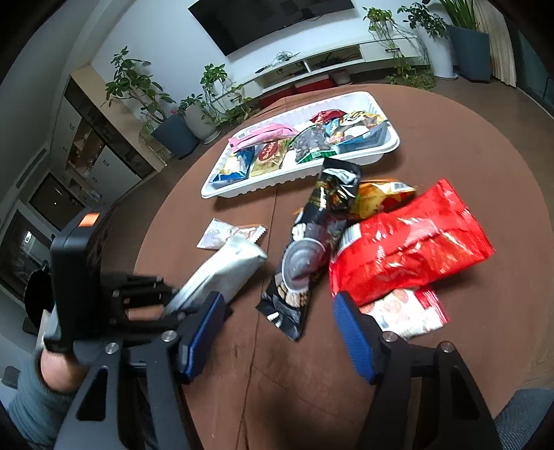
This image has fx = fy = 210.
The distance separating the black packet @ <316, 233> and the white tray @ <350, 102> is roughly 29cm.
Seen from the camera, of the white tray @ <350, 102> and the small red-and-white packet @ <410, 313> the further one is the white tray.
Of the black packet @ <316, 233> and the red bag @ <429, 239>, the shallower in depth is the red bag.
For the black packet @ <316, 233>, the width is 3cm.
